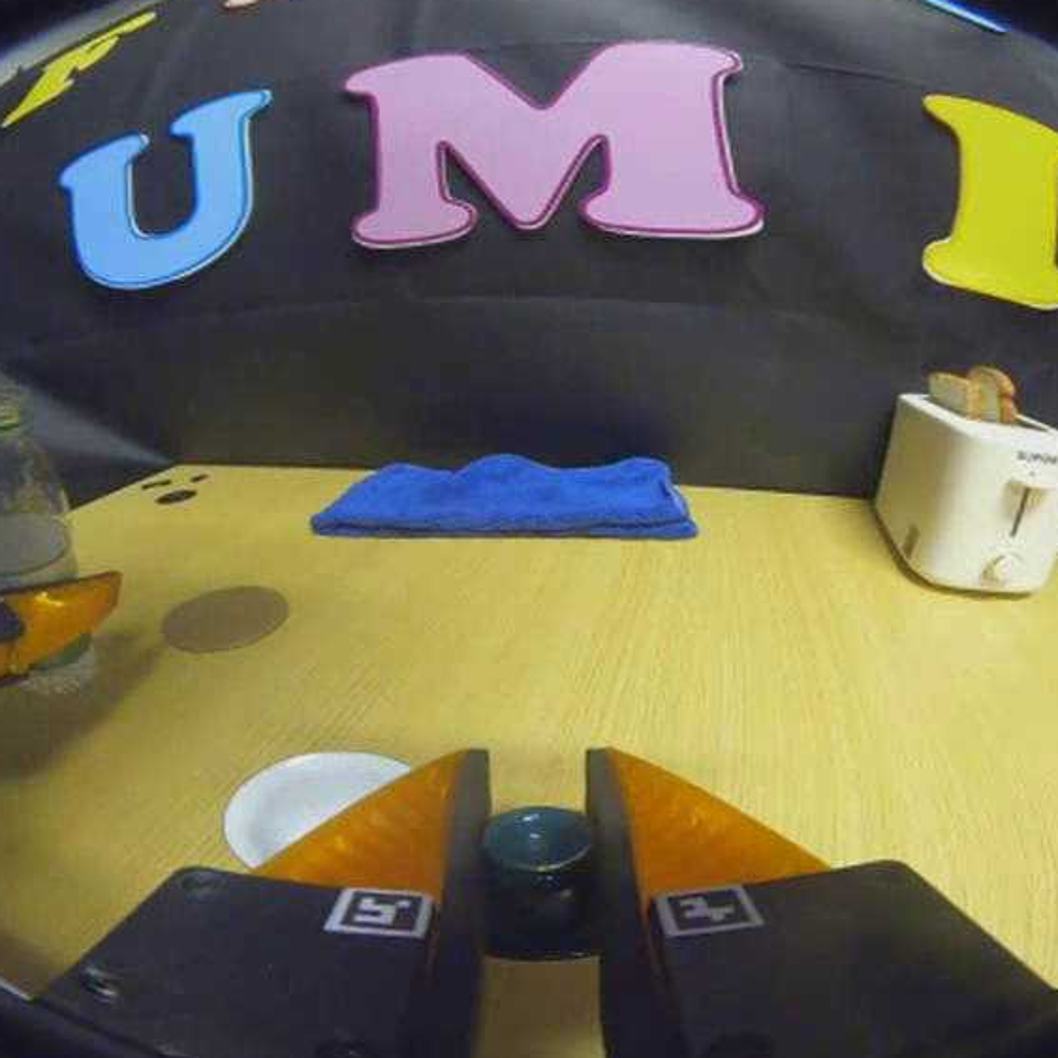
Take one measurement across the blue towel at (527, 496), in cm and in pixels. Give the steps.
Physical size ~ 35.1 cm
Opposite edges: (343, 495), (683, 497)
Size in pixels = sqrt((683 - 343)**2 + (497 - 495)**2) = 340 px
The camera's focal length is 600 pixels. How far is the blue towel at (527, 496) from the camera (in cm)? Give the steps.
Distance = focal length * physical size / size in pixels = 600 * 35.1 / 340 = 61.9 cm
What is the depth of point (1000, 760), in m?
0.241
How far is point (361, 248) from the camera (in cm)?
54.3
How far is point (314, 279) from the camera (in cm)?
57.4
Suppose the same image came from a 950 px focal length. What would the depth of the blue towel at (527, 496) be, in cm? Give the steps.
Distance = focal length * physical size / size in pixels = 950 * 35.1 / 340 = 98.1 cm
